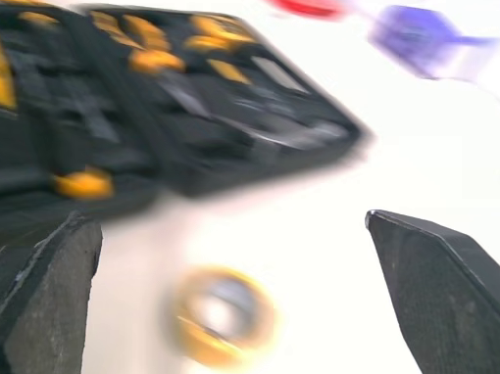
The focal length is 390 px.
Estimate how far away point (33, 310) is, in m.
0.061
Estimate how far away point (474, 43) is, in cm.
60.2
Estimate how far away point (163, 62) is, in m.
0.315
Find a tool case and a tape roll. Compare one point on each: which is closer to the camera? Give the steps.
Tool case: at (207, 156), depth ~ 24.6 cm
Tape roll: at (226, 340), depth ~ 17.1 cm
Depths: 17.1 < 24.6
Closer: tape roll
